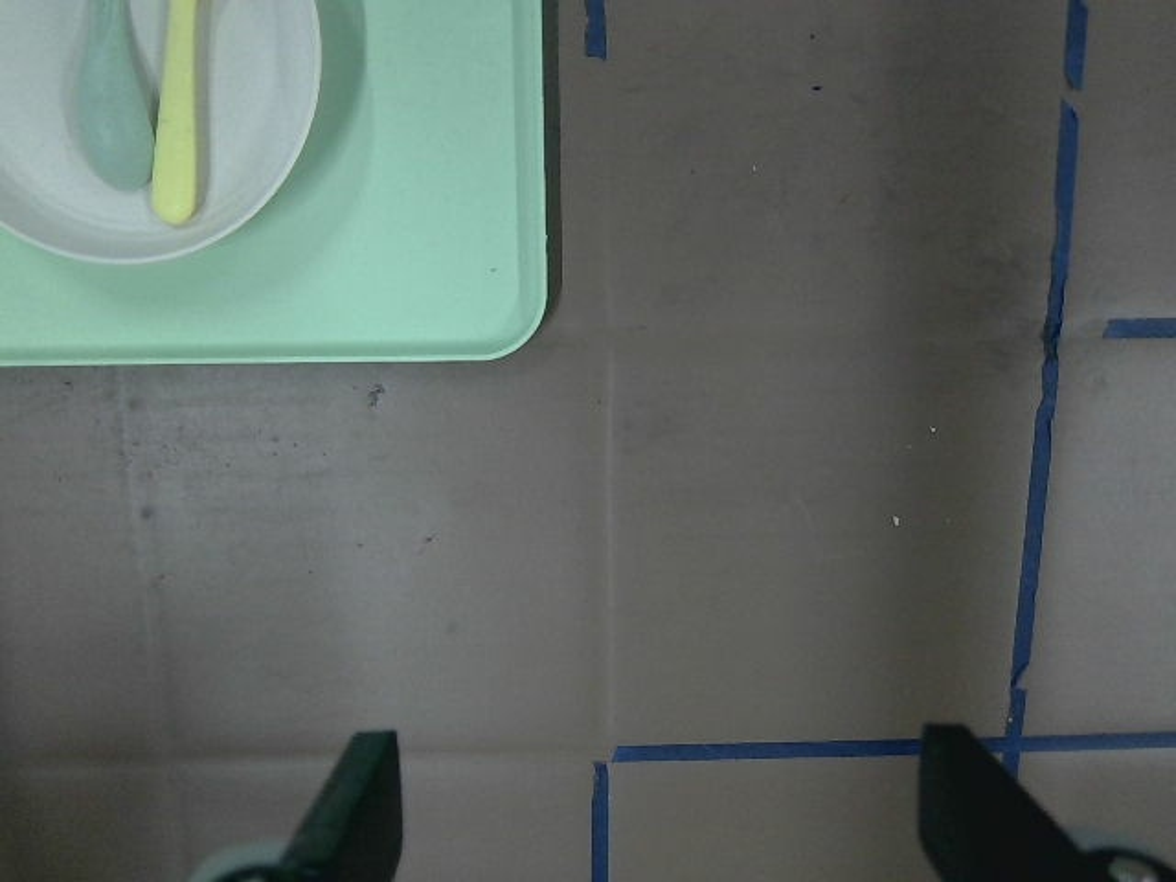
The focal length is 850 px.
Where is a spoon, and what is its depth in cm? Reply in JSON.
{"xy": [113, 96], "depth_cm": 40.4}
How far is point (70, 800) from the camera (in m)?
0.477
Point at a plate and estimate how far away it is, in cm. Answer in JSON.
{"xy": [260, 45], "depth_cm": 40.3}
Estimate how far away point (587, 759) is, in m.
0.483
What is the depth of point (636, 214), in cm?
42.4
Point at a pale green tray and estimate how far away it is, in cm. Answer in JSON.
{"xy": [397, 248], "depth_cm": 42.4}
